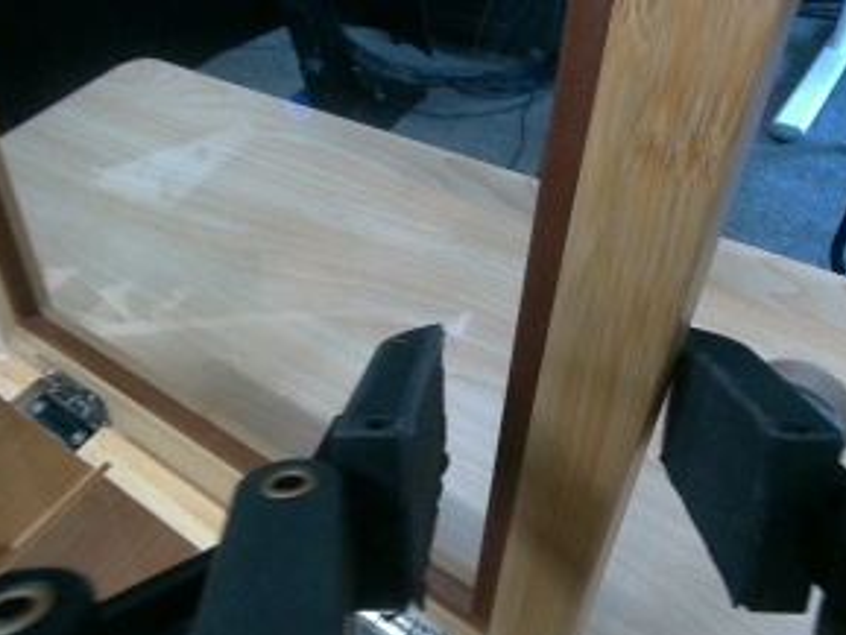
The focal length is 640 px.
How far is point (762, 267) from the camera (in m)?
0.32
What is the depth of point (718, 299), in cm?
30.8
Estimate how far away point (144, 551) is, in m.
0.22
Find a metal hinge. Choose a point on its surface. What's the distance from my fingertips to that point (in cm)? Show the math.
Where the fingertips would meet: at (544, 387), depth ≈ 11.2 cm
Metal hinge: at (62, 405), depth ≈ 21.3 cm
Ahead = object depth − fingertip depth = 21.3 − 11.2 = 10.1 cm
Right of the fingertips ≈ -15.4 cm
Down from the fingertips ≈ 1.2 cm
Straight-line distance = √(ahead² + right² + down²) = √(10.1² + (-15.4)² + 1.2²) = 18.5 cm
